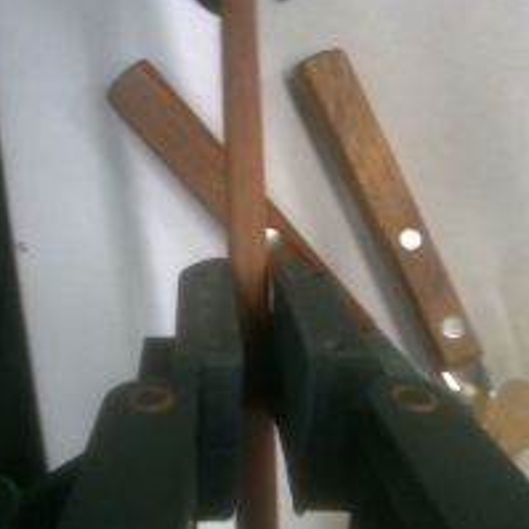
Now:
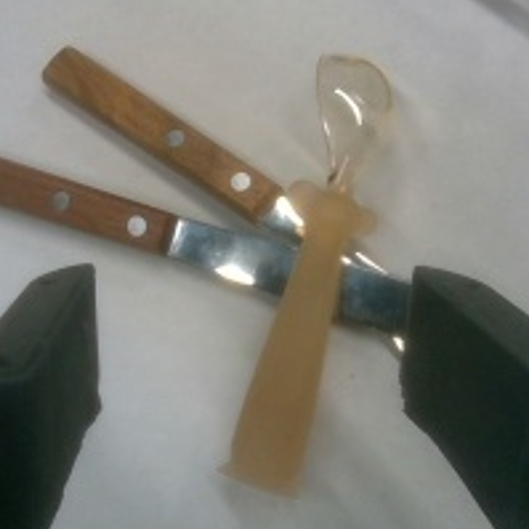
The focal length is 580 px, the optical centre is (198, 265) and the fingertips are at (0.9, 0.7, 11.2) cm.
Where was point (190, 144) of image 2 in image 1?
[421, 255]
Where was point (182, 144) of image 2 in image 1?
[413, 250]
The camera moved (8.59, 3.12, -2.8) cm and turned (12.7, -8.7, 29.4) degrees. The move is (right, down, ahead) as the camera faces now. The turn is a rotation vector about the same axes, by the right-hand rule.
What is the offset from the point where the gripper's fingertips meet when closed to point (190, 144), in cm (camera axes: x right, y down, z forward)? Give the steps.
In image 1: (421, 255)
Lens distortion: small
Without the rotation = (421, 255) rotated by (-12.7, 8.7, -29.4) degrees = (522, 243)
Parallax in x = 522 - 190 = 332 px
Pixels from centre = 522 - 198 = 324 px
Depth = (focal length * move right - pixels from centre * move ahead) / parallax = (580 * 8.59 - 324 * (-2.8)) / 332 = (4982.2 - (-907.2)) / 332 = 5889.4 / 332 = 17.7 cm
Right of the camera = (x - centre x) * depth / focal length = (190 - 198) * 17.7 / 580 = -0.2 cm
Down from the camera = (y - centre y) * depth / focal length = (144 - 265) * 17.7 / 580 = -3.7 cm
Offset = (right, down, depth) - fingertips = (-0.2, -3.7, 17.7) - (0.9, 0.7, 11.2) = (-1.1, -4.4, 6.5) cm
Would the fingertips close on that exact spot? no
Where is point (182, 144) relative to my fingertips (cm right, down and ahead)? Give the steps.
In image 1: (413, 250)
Lens distortion: small
Without the rotation = (413, 250) rotated by (-12.7, 8.7, -29.4) degrees = (511, 243)
Parallax in x = 511 - 182 = 329 px
Pixels from centre = 511 - 198 = 313 px
Depth = (focal length * move right - pixels from centre * move ahead) / parallax = (580 * 8.59 - 313 * (-2.8)) / 329 = (4982.2 - (-876.4)) / 329 = 5858.6 / 329 = 17.8 cm
Right of the camera = (x - centre x) * depth / focal length = (182 - 198) * 17.8 / 580 = -0.5 cm
Down from the camera = (y - centre y) * depth / focal length = (144 - 265) * 17.8 / 580 = -3.7 cm
Offset = (right, down, depth) - fingertips = (-0.5, -3.7, 17.8) - (0.9, 0.7, 11.2) = (-1.4, -4.4, 6.6) cm
Would the fingertips close on that exact spot? no
